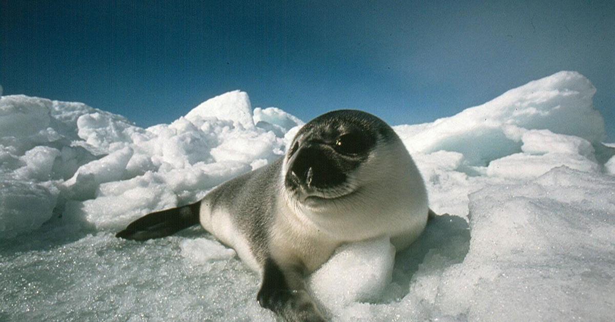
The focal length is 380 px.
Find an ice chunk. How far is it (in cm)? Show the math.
Pixel: (514, 110)
Opposite edges: (407, 145), (590, 101)
Span in the image = √((590 − 407)² + (145 − 101)²) = 188 px
Physical span ≈ 90.0 cm
Depth = focal length × physical span ÷ span in the image = 380 × 90.0 ÷ 188 = 181.9 cm
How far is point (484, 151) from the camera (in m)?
1.83
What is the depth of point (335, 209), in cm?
48.7
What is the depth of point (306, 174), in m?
0.47
